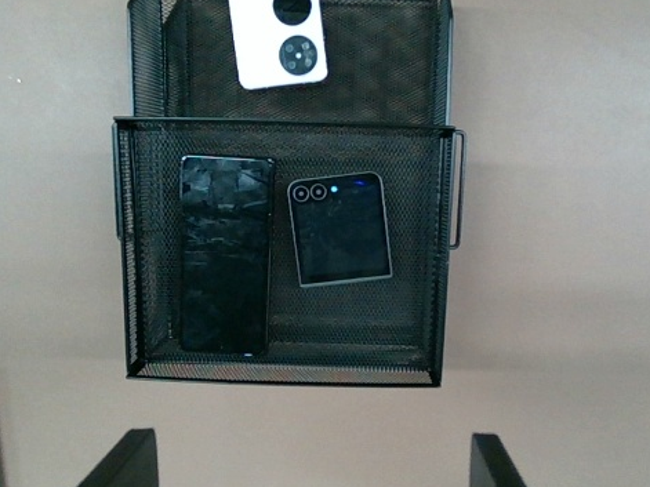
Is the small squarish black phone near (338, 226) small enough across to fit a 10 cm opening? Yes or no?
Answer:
yes
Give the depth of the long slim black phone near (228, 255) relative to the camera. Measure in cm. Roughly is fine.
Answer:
41 cm from the camera.
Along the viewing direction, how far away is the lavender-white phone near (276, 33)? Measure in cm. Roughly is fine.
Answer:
44 cm from the camera.
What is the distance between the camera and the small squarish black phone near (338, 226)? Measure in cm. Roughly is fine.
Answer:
The small squarish black phone near (338, 226) sits about 40 cm away.
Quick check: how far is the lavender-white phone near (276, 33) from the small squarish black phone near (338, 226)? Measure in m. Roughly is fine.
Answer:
About 0.17 m apart.
